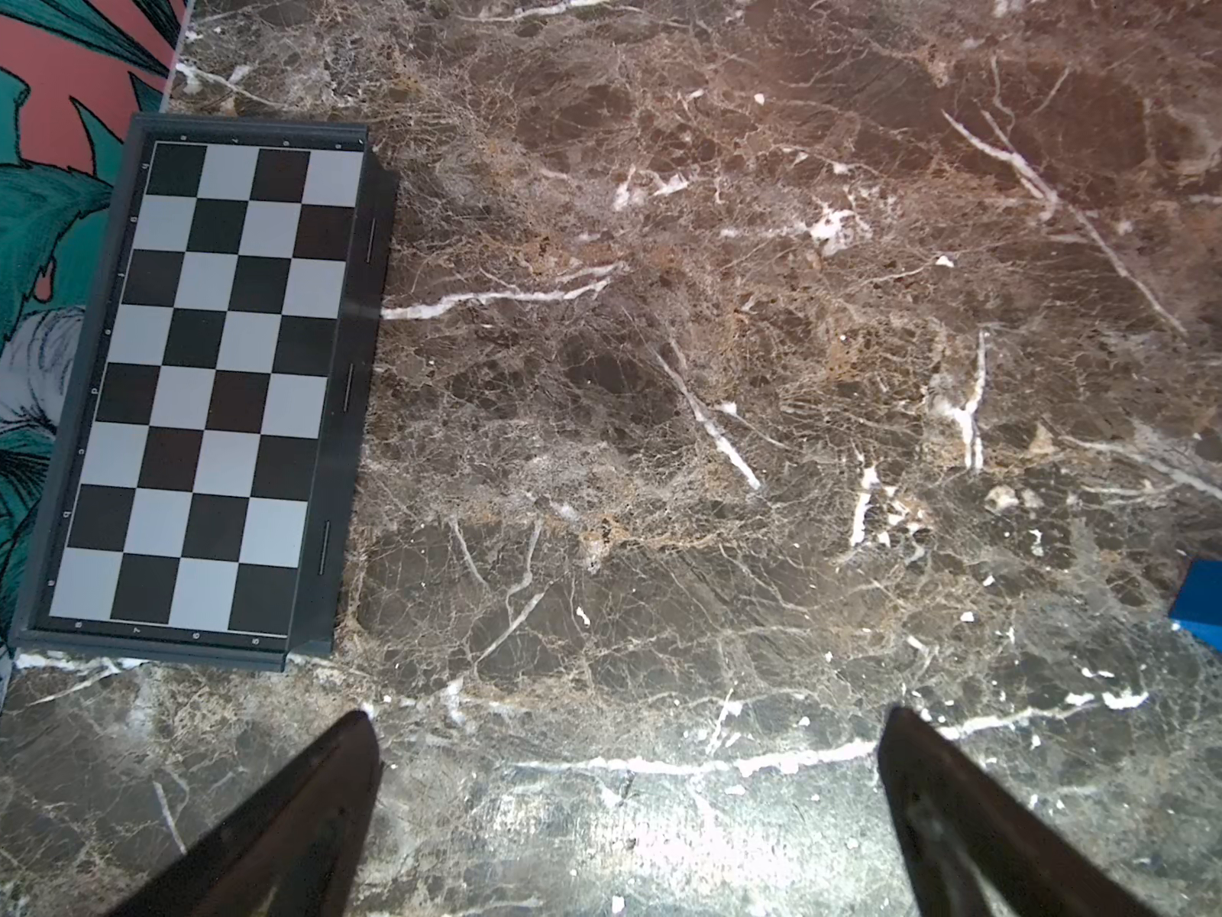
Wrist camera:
the chessboard longest dimension (centimetres): 24.5
the chessboard distance from lens (centimetres): 23.5
